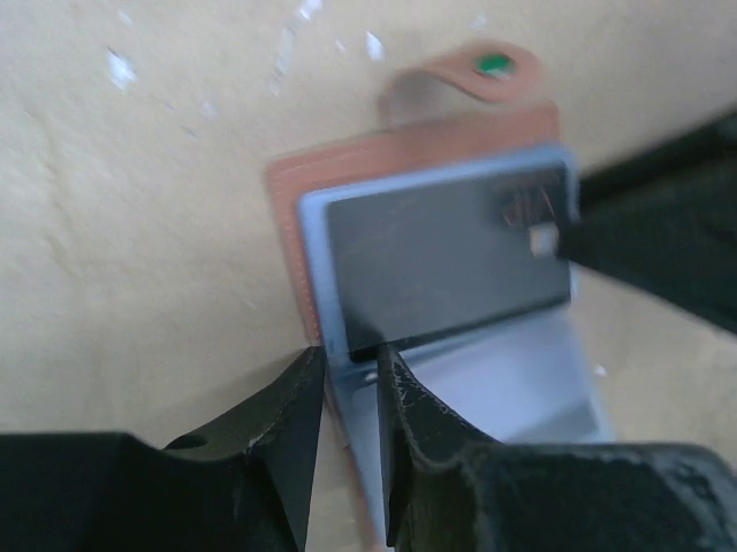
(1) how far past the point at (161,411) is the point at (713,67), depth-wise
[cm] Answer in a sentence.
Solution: Depth-wise, the point at (713,67) exceeds the point at (161,411) by 4.2 centimetres.
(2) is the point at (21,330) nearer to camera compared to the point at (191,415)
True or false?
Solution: true
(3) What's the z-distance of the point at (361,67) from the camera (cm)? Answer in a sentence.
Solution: The point at (361,67) sits 13.5 centimetres from the camera.
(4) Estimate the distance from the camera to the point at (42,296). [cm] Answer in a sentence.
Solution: From the viewpoint of this photo, the point at (42,296) is 12.1 centimetres away.
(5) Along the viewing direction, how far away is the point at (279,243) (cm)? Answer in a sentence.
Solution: The distance between the lens and the point at (279,243) is 13.9 centimetres.
